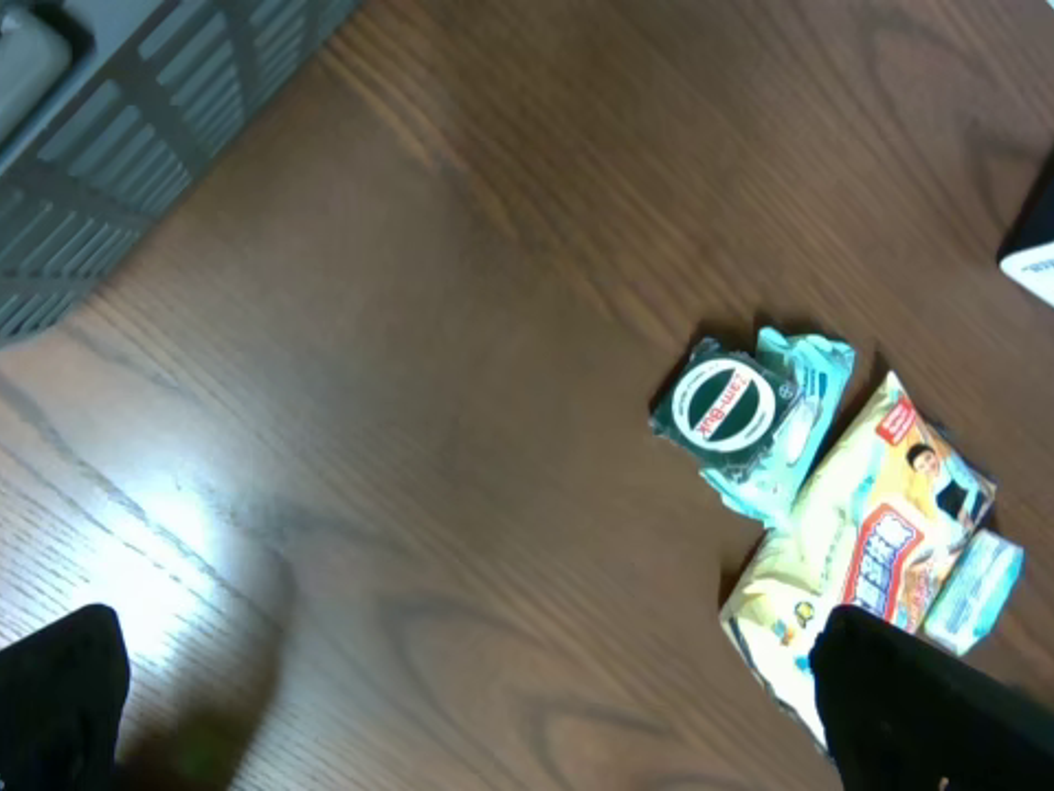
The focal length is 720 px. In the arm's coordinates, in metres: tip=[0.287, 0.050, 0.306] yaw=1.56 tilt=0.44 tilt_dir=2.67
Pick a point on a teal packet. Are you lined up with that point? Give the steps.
Teal packet: pixel (806, 359)
Where the gripper would land: (344, 419)
Error right in the image ~ 0.268 m
Error up in the image ~ 0.037 m
Image right, in the arm's axes = (cos(yaw), sin(yaw)) = (cos(1.56), sin(1.56)) = (0.011, 1.000)
Image up, in the arm's axes = (-sin(yaw), cos(yaw)) = (-1.000, 0.011)
Move = error right * image right + error up * image up = 0.268 * (0.011, 1.000) + 0.037 * (-1.000, 0.011) = (-0.034, 0.268) m
Target = tip + move = (0.287, 0.050) + (-0.034, 0.268) = (0.253, 0.318) m
Distance to move = sqrt((-0.034)**2 + 0.268**2) = 0.270 m
Lined up (within 0.02 m)? 0.270 >= 0.02, so no
